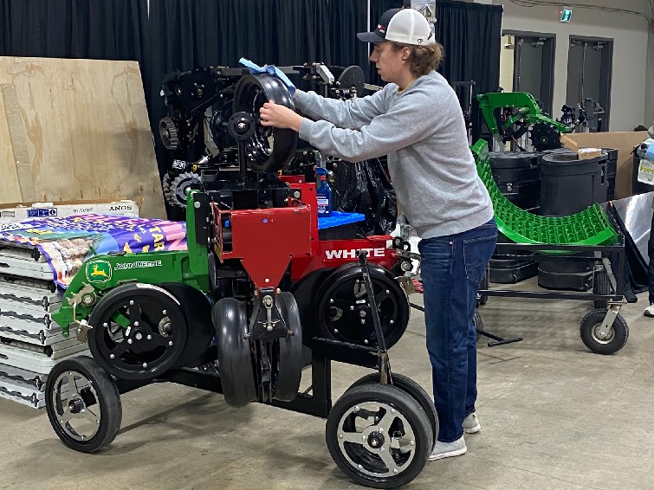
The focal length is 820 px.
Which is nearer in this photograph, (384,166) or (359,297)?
(359,297)

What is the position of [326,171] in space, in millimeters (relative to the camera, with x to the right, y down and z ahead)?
(-7, -498, 5594)

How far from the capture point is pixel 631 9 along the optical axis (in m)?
13.8

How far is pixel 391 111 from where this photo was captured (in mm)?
2708

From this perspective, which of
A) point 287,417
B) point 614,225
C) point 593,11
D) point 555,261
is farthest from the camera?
point 593,11

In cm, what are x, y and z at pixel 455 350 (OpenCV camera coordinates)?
(46, 38, 295)

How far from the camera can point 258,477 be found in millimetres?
2955

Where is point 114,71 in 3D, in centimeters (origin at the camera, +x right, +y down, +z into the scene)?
(-151, -124, 579)

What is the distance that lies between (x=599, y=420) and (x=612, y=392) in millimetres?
406

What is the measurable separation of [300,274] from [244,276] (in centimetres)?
33

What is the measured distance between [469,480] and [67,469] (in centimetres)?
147

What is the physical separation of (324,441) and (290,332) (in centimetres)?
70

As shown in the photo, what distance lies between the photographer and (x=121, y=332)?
3.09m

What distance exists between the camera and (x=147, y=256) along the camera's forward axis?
10.0ft

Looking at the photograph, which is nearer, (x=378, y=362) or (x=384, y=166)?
(x=378, y=362)

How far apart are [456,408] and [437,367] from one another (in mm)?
171

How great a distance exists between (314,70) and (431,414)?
10.1 ft

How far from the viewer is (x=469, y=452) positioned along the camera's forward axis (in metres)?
3.18

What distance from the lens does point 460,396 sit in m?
3.01

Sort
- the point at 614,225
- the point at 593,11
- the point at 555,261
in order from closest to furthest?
the point at 614,225
the point at 555,261
the point at 593,11

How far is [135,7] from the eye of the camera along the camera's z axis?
6.07 meters

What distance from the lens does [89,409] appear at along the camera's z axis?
3.17 metres
